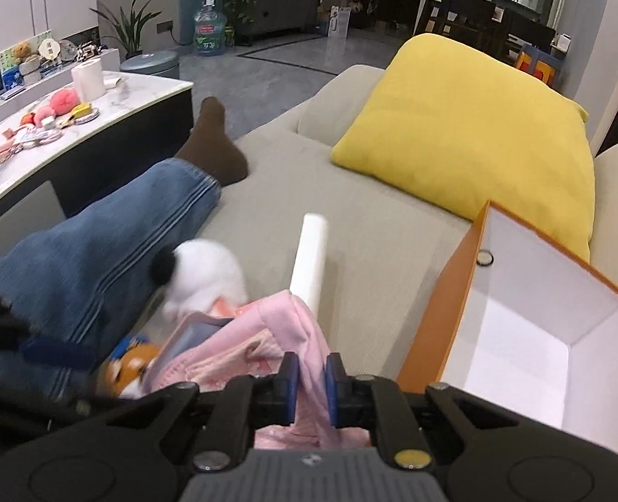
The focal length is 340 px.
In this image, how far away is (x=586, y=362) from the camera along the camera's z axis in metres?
0.28

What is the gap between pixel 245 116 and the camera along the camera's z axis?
5.585 feet

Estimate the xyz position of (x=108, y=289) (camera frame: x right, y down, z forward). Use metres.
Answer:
(-0.199, 0.034, 0.294)

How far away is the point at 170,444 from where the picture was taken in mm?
60

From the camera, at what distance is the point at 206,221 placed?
451 mm

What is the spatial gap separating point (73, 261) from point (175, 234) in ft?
0.46

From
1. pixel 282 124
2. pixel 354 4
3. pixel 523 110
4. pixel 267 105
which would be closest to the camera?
pixel 523 110

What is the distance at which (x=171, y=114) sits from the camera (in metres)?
0.85

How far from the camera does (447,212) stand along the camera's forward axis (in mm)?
496

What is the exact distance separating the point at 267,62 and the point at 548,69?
2068mm

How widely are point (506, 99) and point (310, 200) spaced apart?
1.215 feet

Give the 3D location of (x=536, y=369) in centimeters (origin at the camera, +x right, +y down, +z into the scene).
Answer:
(26.4, 13.2, 31.2)

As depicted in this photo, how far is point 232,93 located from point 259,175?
1.71 metres

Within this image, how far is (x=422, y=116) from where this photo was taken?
1.564ft

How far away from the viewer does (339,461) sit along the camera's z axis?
0.05 meters

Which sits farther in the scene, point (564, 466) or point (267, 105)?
point (267, 105)

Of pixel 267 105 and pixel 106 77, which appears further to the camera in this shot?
pixel 267 105

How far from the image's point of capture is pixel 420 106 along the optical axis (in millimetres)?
483

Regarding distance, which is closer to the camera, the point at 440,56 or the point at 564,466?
the point at 564,466

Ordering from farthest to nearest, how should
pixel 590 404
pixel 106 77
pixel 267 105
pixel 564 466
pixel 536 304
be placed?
pixel 267 105 > pixel 106 77 > pixel 536 304 > pixel 590 404 > pixel 564 466

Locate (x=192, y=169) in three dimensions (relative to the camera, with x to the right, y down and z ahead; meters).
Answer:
(-0.158, -0.113, 0.440)

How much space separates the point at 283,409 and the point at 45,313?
0.28 metres

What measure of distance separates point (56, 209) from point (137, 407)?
2.670ft
